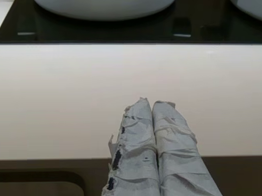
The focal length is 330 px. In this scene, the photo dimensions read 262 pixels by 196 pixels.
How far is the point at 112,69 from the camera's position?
51.0 centimetres

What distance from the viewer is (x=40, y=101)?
1.444 ft

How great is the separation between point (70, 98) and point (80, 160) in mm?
113

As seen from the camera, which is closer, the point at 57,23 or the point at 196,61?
the point at 196,61

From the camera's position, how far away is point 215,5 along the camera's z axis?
724 mm

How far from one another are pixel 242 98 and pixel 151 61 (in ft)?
0.506

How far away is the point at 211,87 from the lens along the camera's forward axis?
484mm

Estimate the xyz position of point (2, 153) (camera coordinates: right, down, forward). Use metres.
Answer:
(-0.144, 0.062, 0.361)

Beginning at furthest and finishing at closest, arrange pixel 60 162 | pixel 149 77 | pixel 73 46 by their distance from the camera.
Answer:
pixel 73 46 > pixel 149 77 > pixel 60 162

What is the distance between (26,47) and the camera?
1.824 ft

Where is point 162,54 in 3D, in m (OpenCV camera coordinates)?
(0.053, -0.070, 0.552)

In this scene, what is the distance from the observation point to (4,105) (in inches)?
16.90

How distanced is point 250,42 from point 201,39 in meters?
0.089

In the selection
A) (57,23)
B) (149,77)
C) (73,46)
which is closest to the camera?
(149,77)

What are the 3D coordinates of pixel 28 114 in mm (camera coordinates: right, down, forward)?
(-131, 22, 418)

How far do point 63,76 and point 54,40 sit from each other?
117 mm

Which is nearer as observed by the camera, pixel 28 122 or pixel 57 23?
pixel 28 122

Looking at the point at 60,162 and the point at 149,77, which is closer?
the point at 60,162

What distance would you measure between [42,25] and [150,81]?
0.256m

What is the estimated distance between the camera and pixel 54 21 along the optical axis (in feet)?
2.093

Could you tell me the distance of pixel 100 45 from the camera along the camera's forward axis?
56.9cm

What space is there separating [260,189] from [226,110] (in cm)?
11.1

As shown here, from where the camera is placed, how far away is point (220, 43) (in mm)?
593
